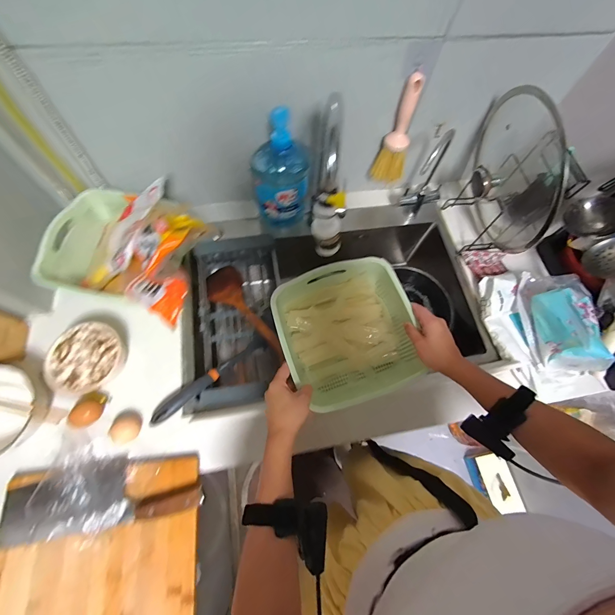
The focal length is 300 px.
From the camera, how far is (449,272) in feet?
2.52

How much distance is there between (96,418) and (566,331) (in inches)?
34.50

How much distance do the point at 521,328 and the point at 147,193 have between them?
819 millimetres

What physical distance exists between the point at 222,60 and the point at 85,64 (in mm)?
220

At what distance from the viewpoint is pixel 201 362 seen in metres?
0.64

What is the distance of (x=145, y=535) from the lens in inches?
19.09

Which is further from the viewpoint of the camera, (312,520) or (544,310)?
(544,310)

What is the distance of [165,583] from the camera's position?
0.47m

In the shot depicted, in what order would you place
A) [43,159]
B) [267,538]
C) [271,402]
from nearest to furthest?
[267,538]
[271,402]
[43,159]

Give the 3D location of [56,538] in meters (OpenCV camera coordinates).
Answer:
(-0.378, 0.347, 0.458)

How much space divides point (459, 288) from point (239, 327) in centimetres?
54.8

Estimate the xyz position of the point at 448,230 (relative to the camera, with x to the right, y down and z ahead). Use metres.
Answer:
(0.362, -0.197, 0.782)

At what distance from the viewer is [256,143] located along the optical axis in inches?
25.58

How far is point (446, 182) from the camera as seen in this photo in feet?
2.75

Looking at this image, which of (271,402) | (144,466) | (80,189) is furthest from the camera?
(80,189)

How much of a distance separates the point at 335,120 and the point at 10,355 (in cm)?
70.9

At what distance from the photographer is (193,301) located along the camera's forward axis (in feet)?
2.18

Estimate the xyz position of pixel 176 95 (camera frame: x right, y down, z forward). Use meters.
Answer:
(-0.242, -0.393, 0.564)

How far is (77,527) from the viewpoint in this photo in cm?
47.1

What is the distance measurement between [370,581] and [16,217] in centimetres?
80.5

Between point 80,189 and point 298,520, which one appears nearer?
point 298,520

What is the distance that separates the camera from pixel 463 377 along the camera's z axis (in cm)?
46.0

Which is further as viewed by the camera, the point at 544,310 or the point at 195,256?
the point at 195,256
